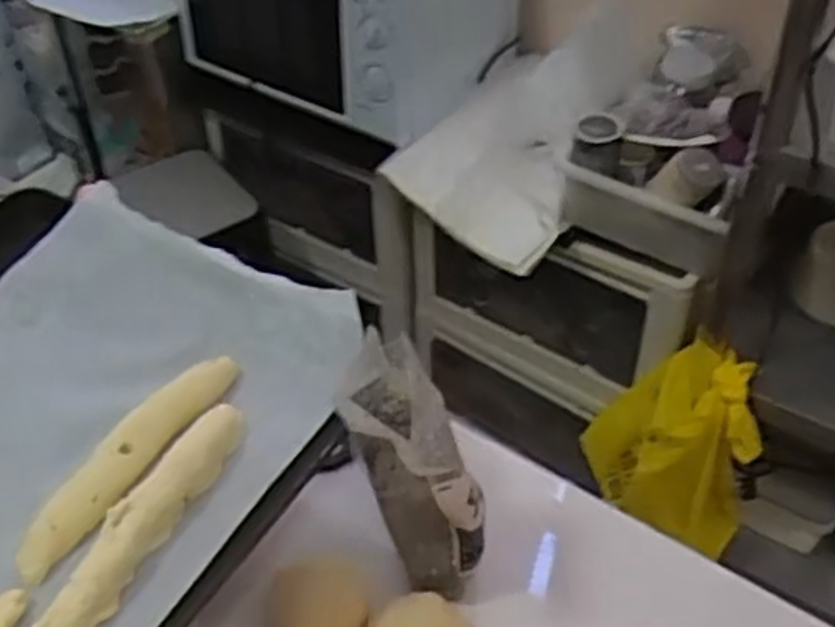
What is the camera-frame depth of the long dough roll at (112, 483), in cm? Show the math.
Edges: (227, 356), (17, 570)
Physical size parallel to the image plane ≈ 19.7 cm
Size in pixels = √((227 − 17)² + (570 − 356)²) = 300 px
Focal length ≈ 940 px
Distance from the camera = focal length × physical size ÷ size in pixels = 940 × 19.7 ÷ 300 = 61.7 cm
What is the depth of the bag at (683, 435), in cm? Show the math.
Edges: (731, 350), (639, 519)
Physical size parallel to the image plane ≈ 27.4 cm
Size in pixels = √((731 − 639)² + (519 − 350)²) = 192 px
Distance from the camera = focal length × physical size ÷ size in pixels = 940 × 27.4 ÷ 192 = 134.1 cm
